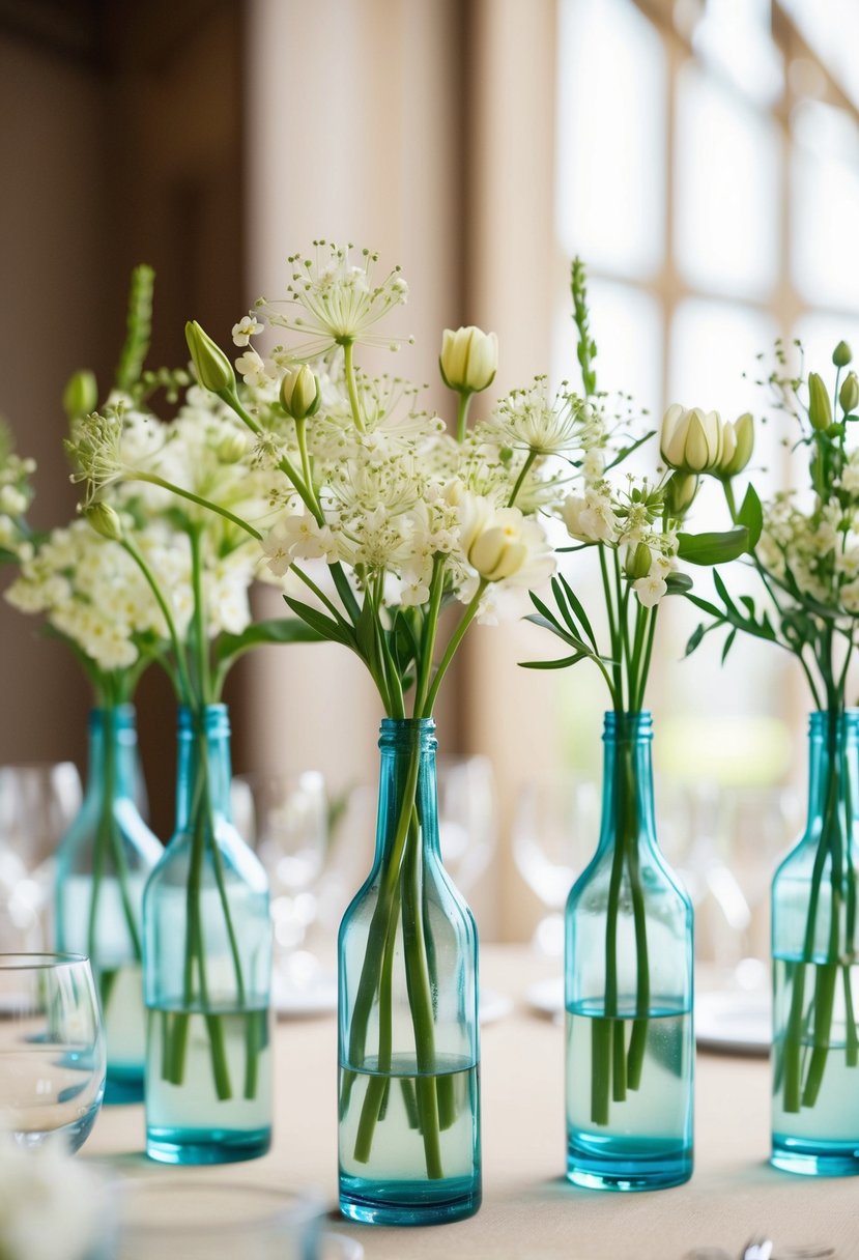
more distant of the drinking glass at (287, 858) / the white blossom cluster at (402, 459) ... the drinking glass
the teal glass bottle vase at (409, 1013)_width ... 0.07m
the white blossom cluster at (402, 459) real width ... 0.17m
depth of the teal glass bottle vase at (409, 1013) ... 1.19m
